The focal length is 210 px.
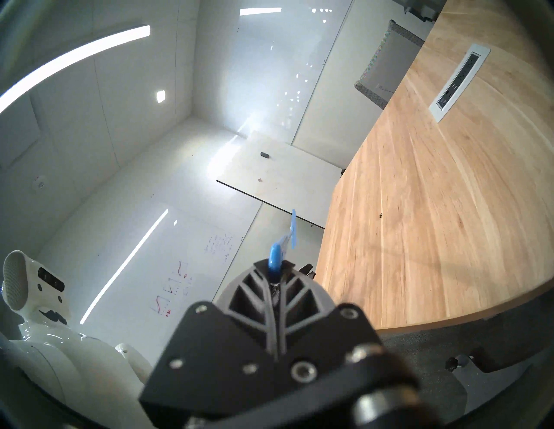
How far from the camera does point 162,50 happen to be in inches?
85.62

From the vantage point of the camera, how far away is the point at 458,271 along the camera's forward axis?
28.8cm

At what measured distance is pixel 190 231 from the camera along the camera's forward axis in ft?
7.457

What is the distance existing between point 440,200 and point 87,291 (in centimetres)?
258.8

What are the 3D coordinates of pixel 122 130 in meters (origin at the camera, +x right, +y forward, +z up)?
(-1.790, 2.249, 0.927)

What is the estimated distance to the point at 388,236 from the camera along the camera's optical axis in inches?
21.35

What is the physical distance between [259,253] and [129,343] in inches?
58.82

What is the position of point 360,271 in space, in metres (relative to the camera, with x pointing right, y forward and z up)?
(0.254, 0.604, -0.185)

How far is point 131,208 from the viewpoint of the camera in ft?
7.354

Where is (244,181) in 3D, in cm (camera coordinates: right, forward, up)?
(-36.2, 253.7, 33.7)

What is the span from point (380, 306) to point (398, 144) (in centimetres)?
56.3

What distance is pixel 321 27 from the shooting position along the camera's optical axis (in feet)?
6.996

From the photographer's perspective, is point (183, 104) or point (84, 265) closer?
point (84, 265)

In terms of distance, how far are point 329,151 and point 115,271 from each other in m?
3.141

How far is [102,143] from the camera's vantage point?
2.025 metres

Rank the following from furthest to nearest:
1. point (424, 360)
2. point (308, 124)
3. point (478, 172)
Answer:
point (308, 124), point (424, 360), point (478, 172)

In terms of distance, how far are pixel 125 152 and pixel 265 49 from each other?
221.6 cm

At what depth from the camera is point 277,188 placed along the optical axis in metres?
2.614

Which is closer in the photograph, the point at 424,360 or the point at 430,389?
the point at 430,389

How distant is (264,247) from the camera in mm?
2414

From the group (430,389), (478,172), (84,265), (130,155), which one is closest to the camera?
(478,172)

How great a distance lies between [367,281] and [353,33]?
2.736m

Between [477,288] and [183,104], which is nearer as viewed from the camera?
[477,288]
